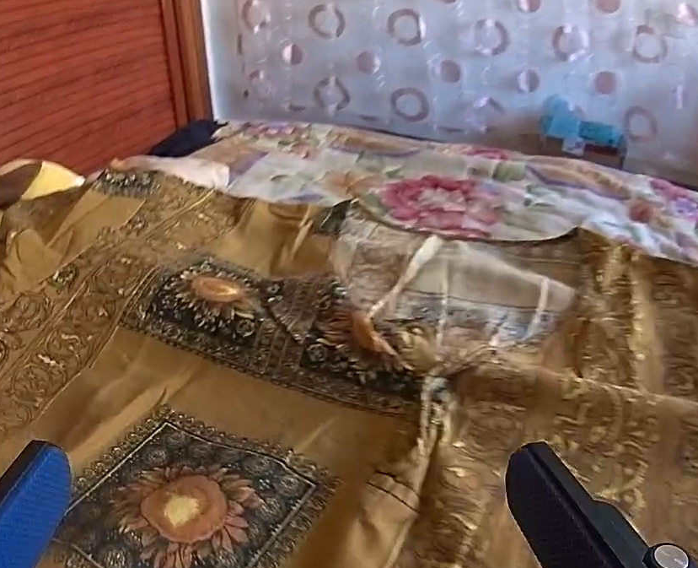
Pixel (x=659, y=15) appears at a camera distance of 1.430 m.
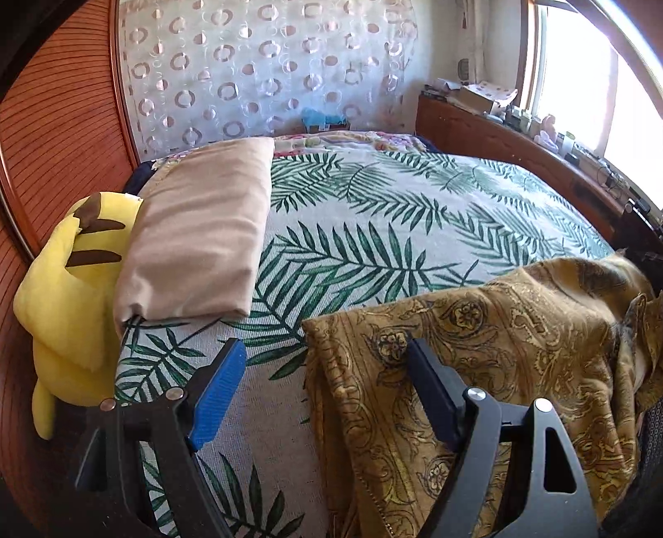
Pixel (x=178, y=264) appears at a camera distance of 0.142 m.
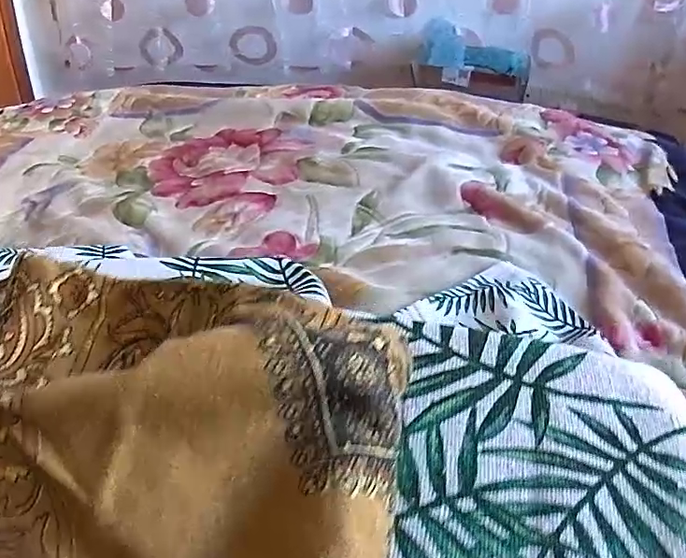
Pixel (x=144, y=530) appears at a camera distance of 0.108 m.
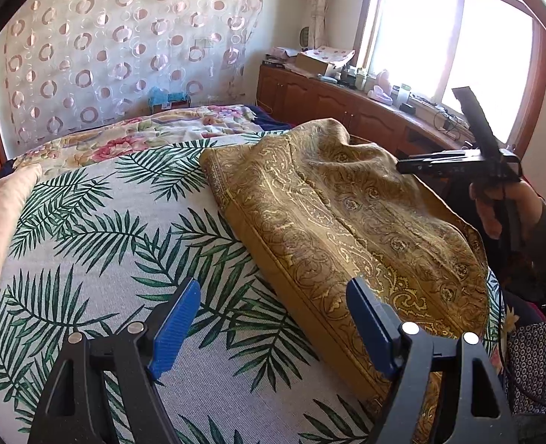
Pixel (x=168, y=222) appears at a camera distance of 0.204 m.
